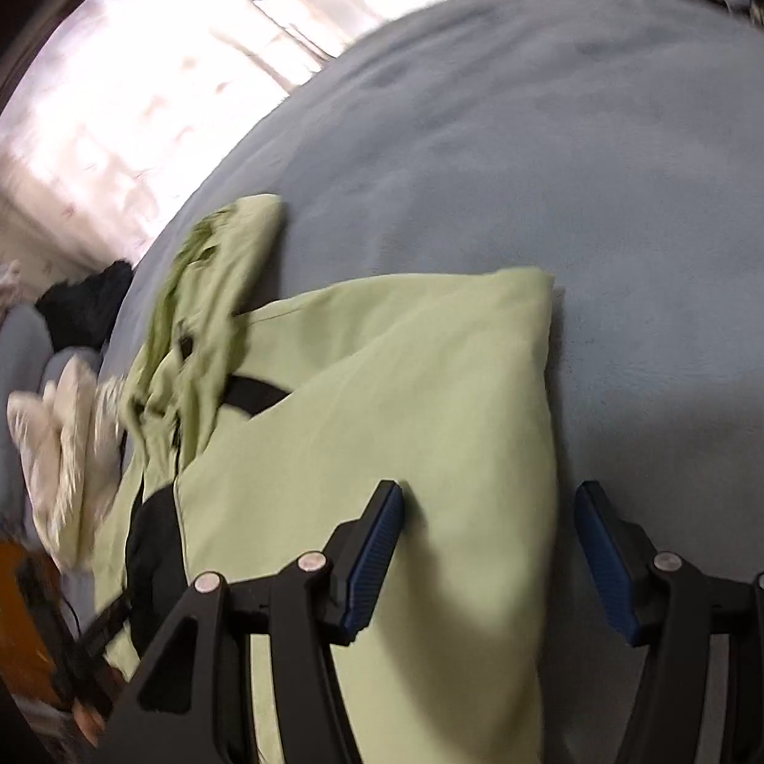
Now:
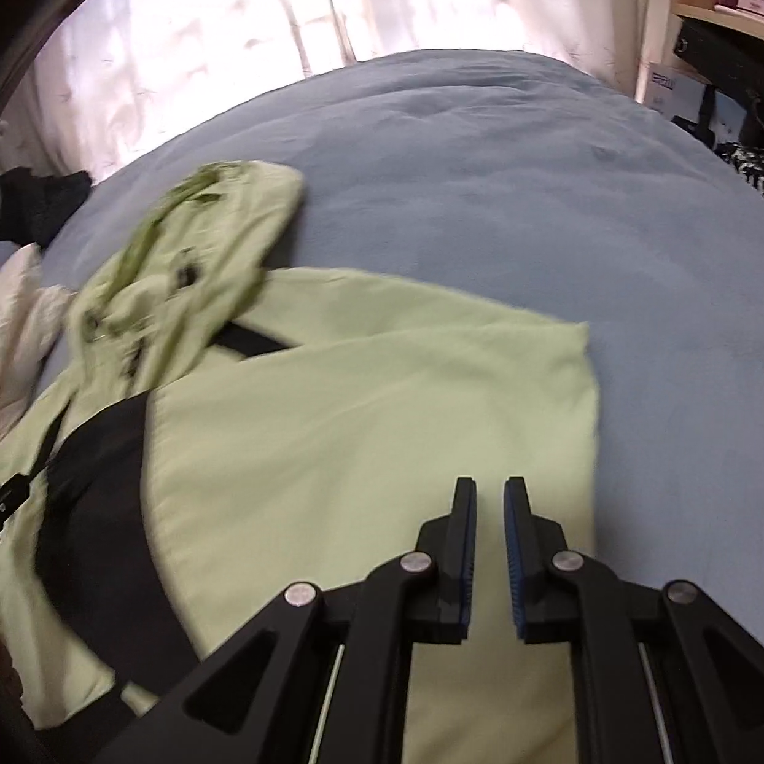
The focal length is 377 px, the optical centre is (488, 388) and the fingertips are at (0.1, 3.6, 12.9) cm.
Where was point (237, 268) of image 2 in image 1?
[217, 325]
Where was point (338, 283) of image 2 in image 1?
[304, 307]
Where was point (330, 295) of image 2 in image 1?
[300, 323]
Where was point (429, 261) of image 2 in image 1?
[401, 242]
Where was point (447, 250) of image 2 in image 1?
[418, 221]
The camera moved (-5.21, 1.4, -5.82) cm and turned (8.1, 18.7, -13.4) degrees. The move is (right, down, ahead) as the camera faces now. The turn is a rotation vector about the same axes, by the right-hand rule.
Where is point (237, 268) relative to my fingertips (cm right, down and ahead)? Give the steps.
In image 1: (217, 325)
Lens distortion: large, but it mostly cancels out here
Without the rotation = (217, 325) rotated by (-8.1, -18.7, 13.4) degrees = (6, 267)
Shift in x = 6 − 237 = -231 px
Pixels from centre = 6 − 488 = -482 px
Depth = (focal length × move right − pixels from centre × move ahead) ÷ shift = (377 × (-5.21) − (-482) × (-5.82)) ÷ (-231) = (-1964.17 − 2805.24) ÷ (-231) = -4769.41 ÷ (-231) = 20.6 cm
Right of the camera ≈ -17.2 cm
Down from the camera ≈ -8.2 cm
From the fingertips = (right, down, depth) − fingertips = (-17.2, -8.2, 20.6) − (0.1, 3.6, 12.9) = (-17.3, -11.8, 7.7) cm
Between the fingers? no
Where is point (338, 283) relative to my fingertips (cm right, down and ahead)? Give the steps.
In image 1: (304, 307)
Lens distortion: large, but it mostly cancels out here
Without the rotation = (304, 307) rotated by (-8.1, -18.7, 13.4) degrees = (152, 284)
Shift in x = 152 − 338 = -186 px
Pixels from centre = 152 − 488 = -336 px
Depth = (focal length × move right − pixels from centre × move ahead) ÷ shift = (377 × (-5.21) − (-336) × (-5.82)) ÷ (-186) = (-1964.17 − 1955.52) ÷ (-186) = -3919.69 ÷ (-186) = 21.1 cm
Right of the camera ≈ -9.2 cm
Down from the camera ≈ -6.5 cm
From the fingertips = (right, down, depth) − fingertips = (-9.2, -6.5, 21.1) − (0.1, 3.6, 12.9) = (-9.3, -10.1, 8.2) cm
Between the fingers? no
